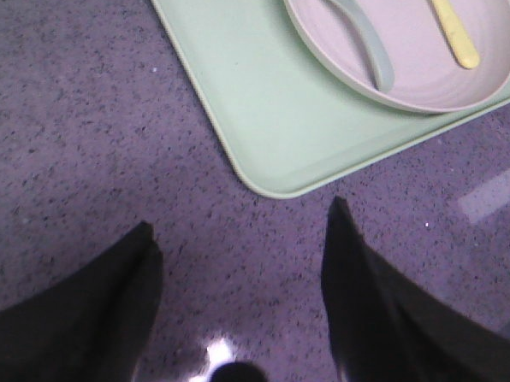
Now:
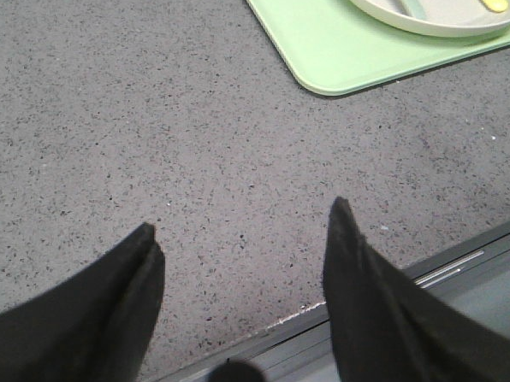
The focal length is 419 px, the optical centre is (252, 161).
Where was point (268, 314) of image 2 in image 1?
out of view
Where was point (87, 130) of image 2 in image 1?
out of view
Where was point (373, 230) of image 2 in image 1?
out of view
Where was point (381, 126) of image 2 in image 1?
hidden
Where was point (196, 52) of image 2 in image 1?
[92, 115]
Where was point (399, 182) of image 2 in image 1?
hidden
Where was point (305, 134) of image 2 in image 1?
[246, 259]
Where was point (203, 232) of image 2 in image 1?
out of view
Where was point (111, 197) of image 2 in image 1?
out of view
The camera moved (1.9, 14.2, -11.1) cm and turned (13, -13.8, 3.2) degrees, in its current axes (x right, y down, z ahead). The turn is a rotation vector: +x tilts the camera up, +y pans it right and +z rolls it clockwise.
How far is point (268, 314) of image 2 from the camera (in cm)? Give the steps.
Same point in image 1: out of view, so can't triangulate
Depth ≈ 27.0 cm
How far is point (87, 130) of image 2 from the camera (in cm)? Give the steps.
Same point in image 1: out of view, so can't triangulate
Depth ≈ 34.3 cm
